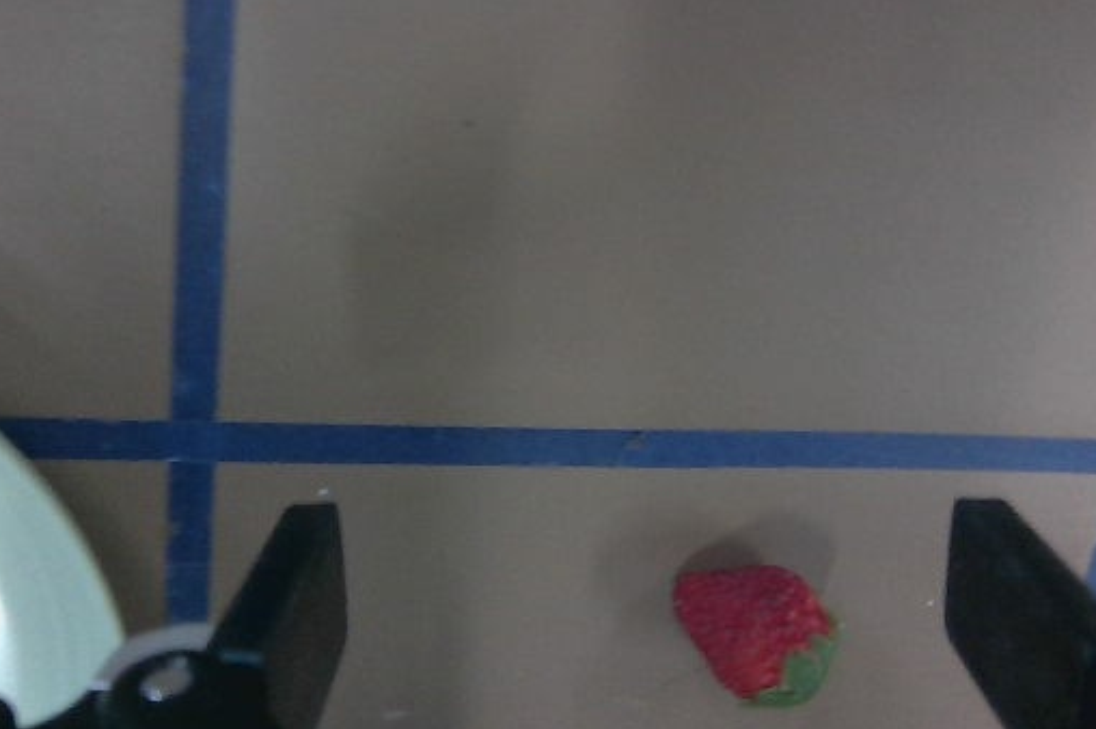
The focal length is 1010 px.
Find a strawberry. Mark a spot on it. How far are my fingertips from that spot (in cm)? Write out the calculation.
Where the fingertips would meet: at (641, 530), depth ≈ 15.9 cm
Strawberry: at (764, 635), depth ≈ 23.1 cm
Forward = object depth − fingertip depth = 23.1 − 15.9 = 7.2 cm
Right of the fingertips ≈ 3.3 cm
Down from the fingertips ≈ 4.1 cm
Straight-line distance = √(forward² + right² + down²) = √(7.2² + 3.3² + 4.1²) = 8.9 cm
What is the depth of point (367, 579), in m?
0.236
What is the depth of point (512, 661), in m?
0.250
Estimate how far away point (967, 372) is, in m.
0.251
